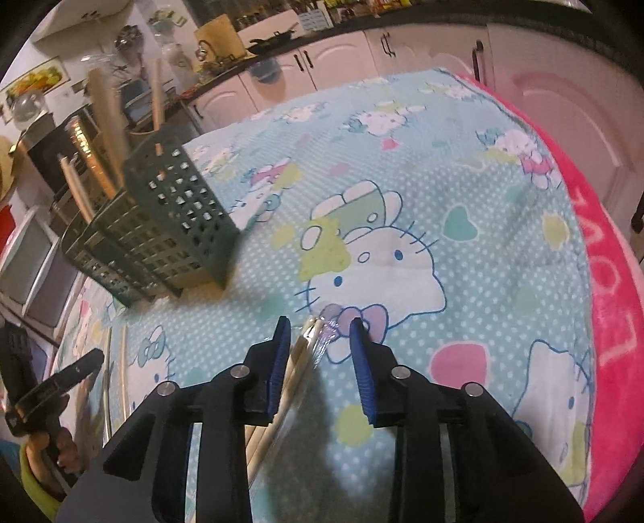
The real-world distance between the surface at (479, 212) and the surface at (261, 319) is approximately 161mm.
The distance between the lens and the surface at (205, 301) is 183mm.
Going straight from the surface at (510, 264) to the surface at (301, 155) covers 243mm.
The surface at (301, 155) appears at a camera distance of 270mm.
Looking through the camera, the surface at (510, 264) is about 111mm away.
